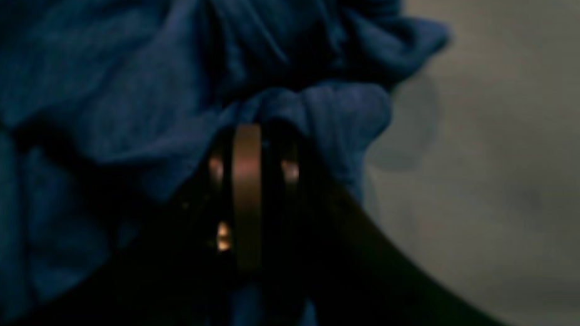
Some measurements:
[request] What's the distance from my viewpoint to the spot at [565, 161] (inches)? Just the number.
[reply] 5.0
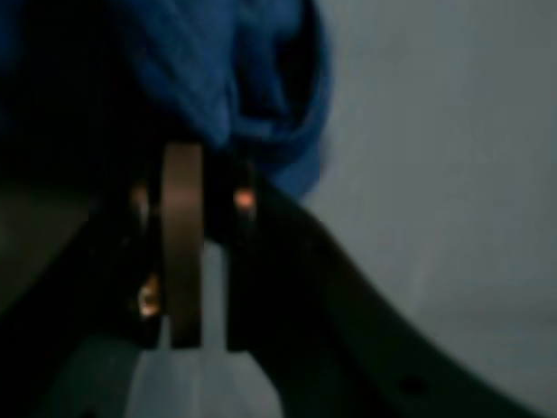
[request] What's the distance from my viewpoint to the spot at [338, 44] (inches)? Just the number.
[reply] 6.8
